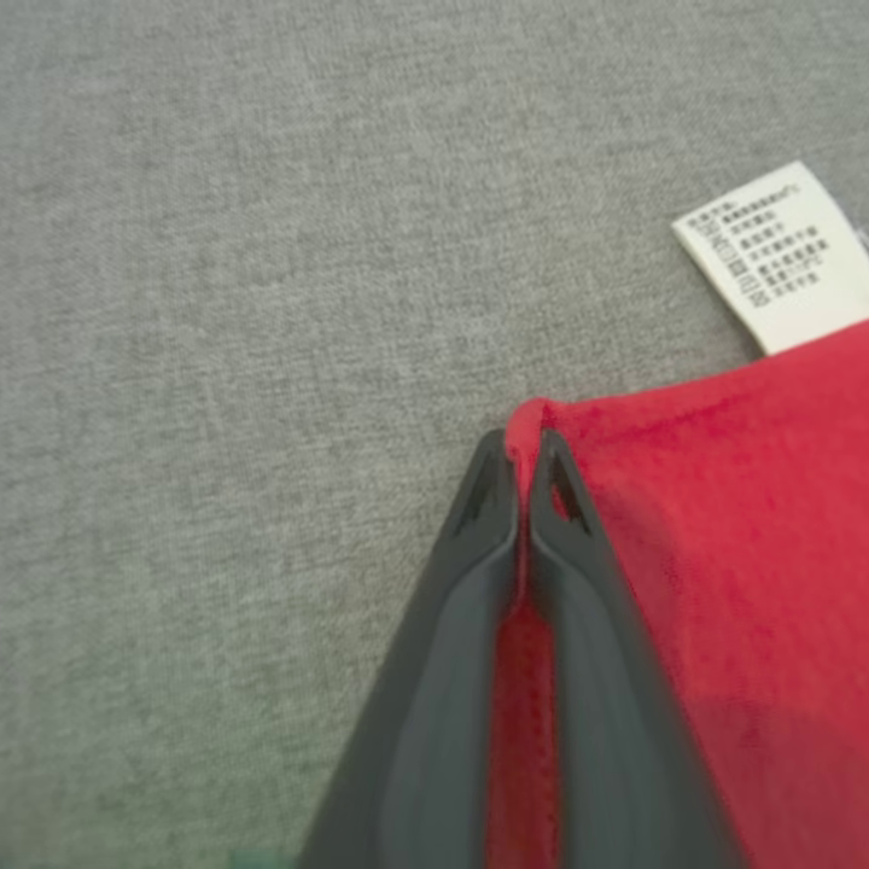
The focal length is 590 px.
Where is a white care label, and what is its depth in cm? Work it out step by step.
Location: (781, 260)
Edges: (746, 184), (821, 336)
Span in the image = √((821 - 746)² + (336 - 184)²) = 169 px
True span ≈ 2.9 cm
Distance = focal length × true span / span in the image = 590 × 2.9 / 169 = 10.1 cm
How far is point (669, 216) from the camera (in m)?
0.10
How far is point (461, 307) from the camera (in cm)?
9.6
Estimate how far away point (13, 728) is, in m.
0.08
